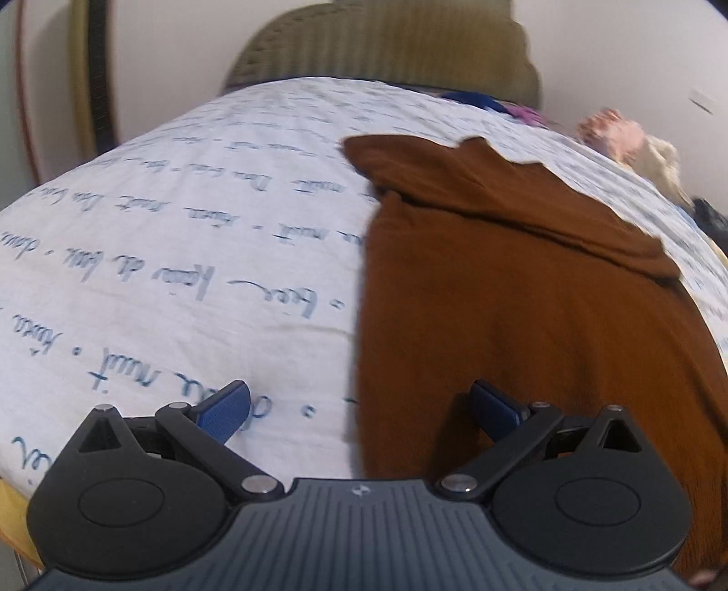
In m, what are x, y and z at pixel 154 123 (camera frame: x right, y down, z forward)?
(-0.691, -0.600, 0.886)

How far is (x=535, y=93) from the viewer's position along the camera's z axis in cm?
181.6

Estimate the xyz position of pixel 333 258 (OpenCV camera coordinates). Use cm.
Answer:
(-1.6, -2.7, 21.7)

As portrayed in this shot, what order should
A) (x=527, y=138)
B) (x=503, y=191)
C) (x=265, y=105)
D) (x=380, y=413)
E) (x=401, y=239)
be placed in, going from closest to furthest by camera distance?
(x=380, y=413)
(x=401, y=239)
(x=503, y=191)
(x=265, y=105)
(x=527, y=138)

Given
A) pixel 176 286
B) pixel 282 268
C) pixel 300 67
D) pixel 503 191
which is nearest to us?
pixel 176 286

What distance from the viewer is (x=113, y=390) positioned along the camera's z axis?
119 millimetres

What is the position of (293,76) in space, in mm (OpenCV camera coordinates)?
(-239, -815, 1024)

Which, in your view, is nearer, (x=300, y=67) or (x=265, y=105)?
(x=265, y=105)

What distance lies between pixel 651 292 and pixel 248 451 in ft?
1.245

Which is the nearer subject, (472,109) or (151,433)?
(151,433)

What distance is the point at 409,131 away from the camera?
47.8 centimetres

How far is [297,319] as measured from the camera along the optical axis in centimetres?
17.3

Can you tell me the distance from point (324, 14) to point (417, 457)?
1.358 metres

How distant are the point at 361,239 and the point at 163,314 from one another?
0.461 feet

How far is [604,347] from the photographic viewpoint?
0.185 metres

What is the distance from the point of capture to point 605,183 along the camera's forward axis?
20.29 inches

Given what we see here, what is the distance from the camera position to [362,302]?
18.4 cm

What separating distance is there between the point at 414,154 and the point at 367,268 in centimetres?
18.5

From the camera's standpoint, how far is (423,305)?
18.6cm

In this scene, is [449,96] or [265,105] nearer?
[265,105]

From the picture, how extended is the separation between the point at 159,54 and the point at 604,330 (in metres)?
1.269

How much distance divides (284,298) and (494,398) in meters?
0.120

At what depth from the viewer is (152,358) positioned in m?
0.137
